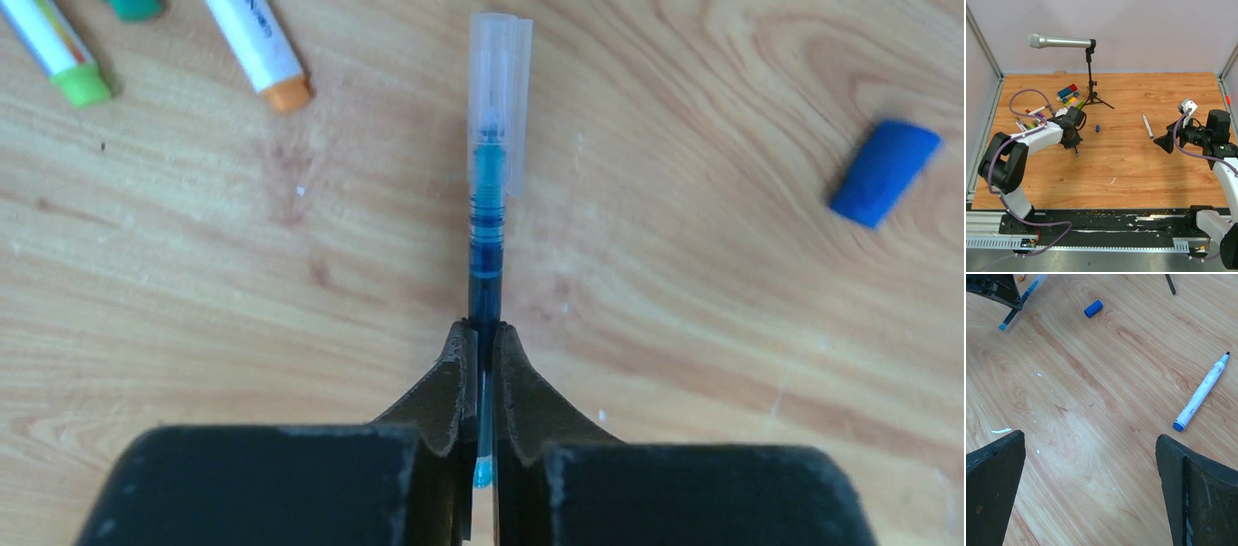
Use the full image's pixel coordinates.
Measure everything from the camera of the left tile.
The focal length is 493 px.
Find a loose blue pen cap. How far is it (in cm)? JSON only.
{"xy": [885, 173], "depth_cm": 14.9}
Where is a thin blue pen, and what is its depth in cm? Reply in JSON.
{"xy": [487, 245], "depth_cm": 13.0}
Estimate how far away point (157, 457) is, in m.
0.033
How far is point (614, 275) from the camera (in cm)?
16.6
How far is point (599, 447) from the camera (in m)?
0.034
